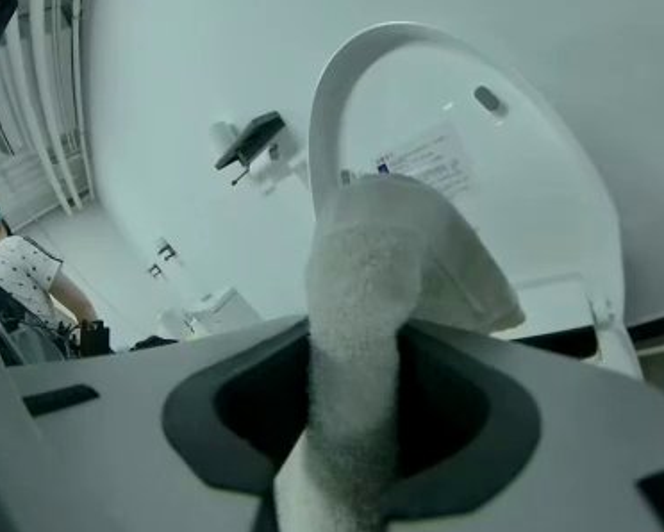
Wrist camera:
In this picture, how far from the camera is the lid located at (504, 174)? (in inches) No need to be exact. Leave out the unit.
12
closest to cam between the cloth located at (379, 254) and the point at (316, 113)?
cloth located at (379, 254)
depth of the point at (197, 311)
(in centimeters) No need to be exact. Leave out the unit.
110
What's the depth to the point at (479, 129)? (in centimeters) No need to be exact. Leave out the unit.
30
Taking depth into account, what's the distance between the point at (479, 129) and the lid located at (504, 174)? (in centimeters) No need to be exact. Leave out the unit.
7
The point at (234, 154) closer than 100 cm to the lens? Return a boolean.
True
